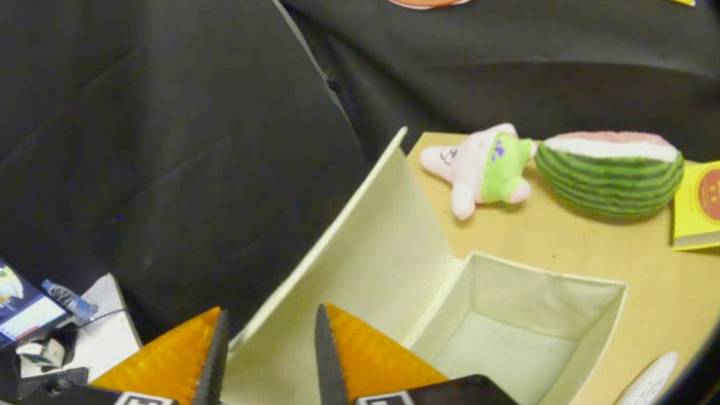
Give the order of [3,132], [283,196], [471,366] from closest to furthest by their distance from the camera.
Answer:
[471,366] < [3,132] < [283,196]

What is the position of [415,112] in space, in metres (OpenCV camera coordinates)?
(0.160, -0.271, 0.862)

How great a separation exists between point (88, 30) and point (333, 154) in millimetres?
825

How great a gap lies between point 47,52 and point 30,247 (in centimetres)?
67.7

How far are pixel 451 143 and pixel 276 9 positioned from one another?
0.61 meters

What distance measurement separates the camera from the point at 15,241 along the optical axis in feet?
1.88

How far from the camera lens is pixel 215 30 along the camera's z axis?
663 mm

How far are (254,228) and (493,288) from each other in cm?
79.5

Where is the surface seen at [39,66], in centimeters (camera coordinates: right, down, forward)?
(-75.2, -38.2, 44.4)

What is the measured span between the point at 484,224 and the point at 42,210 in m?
1.10

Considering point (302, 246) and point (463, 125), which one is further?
point (302, 246)

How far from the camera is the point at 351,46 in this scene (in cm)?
77.9

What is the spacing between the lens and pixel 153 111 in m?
0.68

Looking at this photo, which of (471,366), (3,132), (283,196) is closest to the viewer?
(471,366)

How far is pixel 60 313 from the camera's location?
56.5cm

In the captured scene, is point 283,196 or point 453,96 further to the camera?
point 283,196

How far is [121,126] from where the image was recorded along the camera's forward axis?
65.6cm

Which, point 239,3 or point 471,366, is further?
point 239,3

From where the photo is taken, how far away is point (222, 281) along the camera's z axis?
1.02 m

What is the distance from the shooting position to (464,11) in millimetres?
563

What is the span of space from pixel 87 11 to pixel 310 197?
3.007 feet

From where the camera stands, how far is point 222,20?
659mm

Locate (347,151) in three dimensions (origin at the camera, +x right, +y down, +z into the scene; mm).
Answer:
(-36, -184, 1047)
